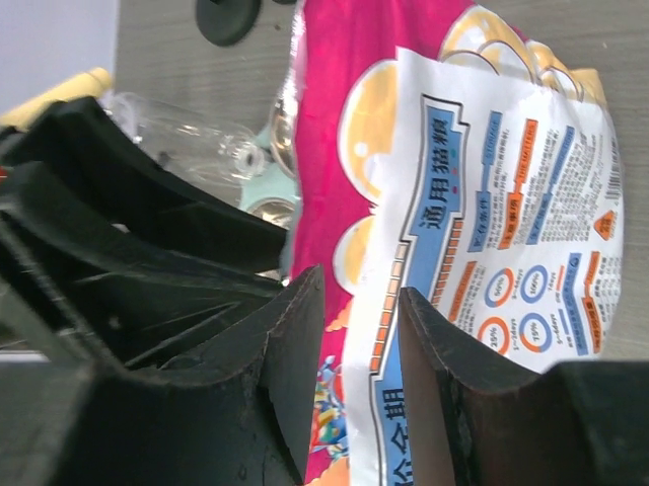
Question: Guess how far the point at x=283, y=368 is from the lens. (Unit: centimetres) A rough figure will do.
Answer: About 11 cm

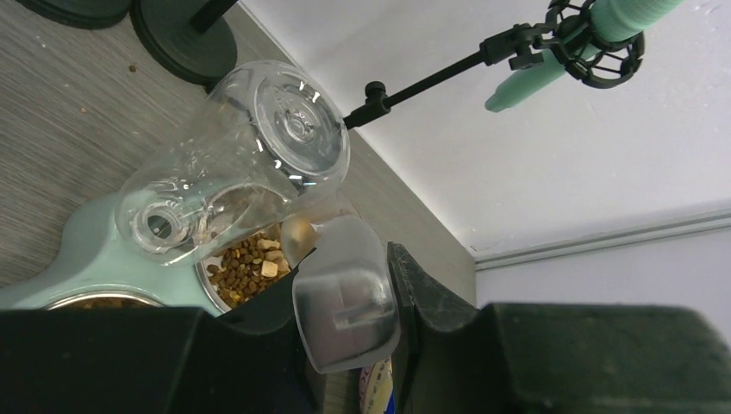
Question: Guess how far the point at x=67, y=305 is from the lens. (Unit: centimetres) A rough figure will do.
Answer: About 21 cm

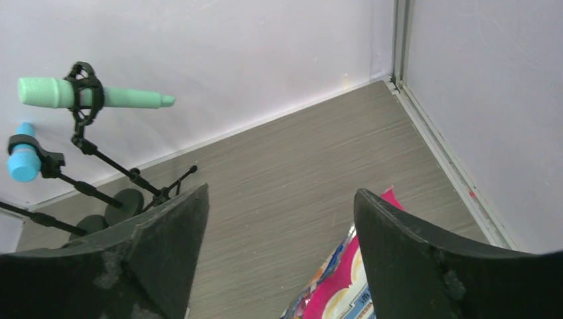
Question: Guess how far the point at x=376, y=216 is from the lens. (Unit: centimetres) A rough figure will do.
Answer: About 11 cm

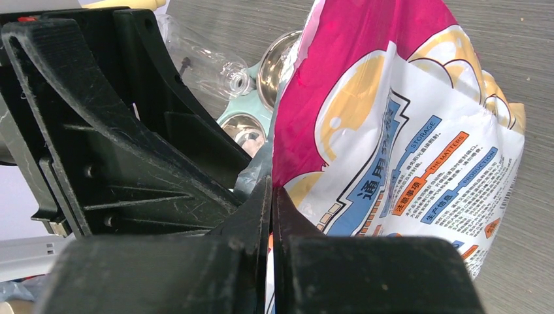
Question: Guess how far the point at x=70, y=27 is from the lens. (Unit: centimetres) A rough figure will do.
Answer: About 11 cm

